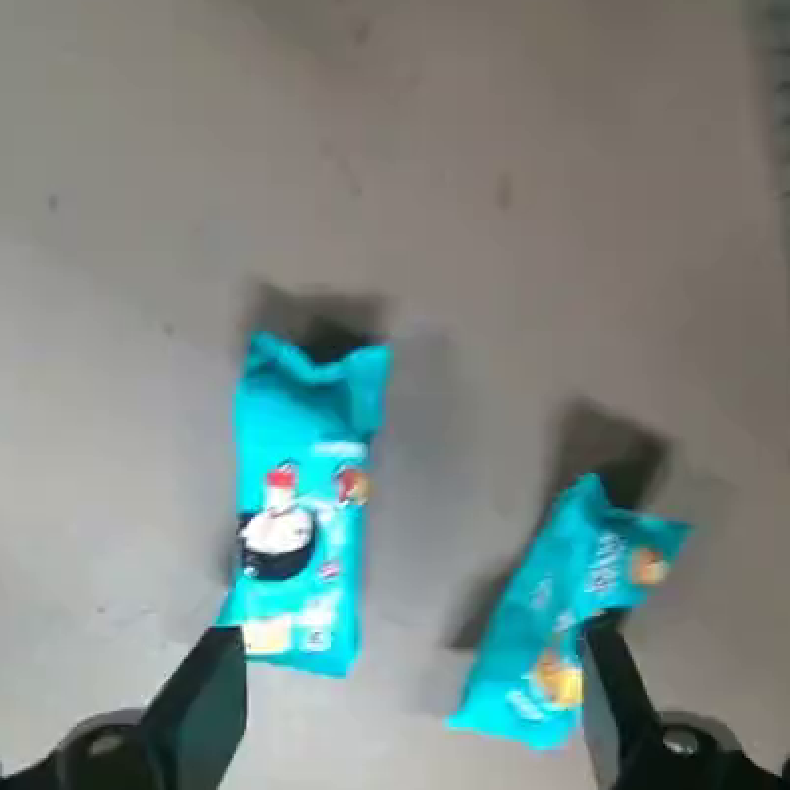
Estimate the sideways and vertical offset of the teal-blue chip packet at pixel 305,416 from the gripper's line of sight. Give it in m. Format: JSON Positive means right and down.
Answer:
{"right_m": -0.044, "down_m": -0.030}
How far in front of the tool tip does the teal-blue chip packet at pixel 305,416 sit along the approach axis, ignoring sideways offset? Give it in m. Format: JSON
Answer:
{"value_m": 0.111}
